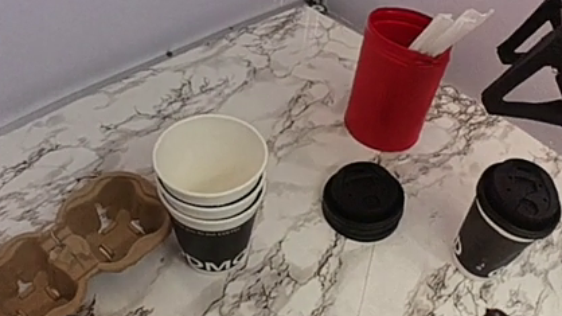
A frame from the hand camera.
[request] Would a gripper entering from the left border of the photo reach the cup sooner than one entering from the right border?
[reply] no
[request] Sharing only one half of the picture, left or right, which half would mostly show the cup?
[reply] right
[request] A curtain is raised over the photo from its bottom edge. Which of the black lid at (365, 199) or the cup gets covered first?
[reply] the black lid
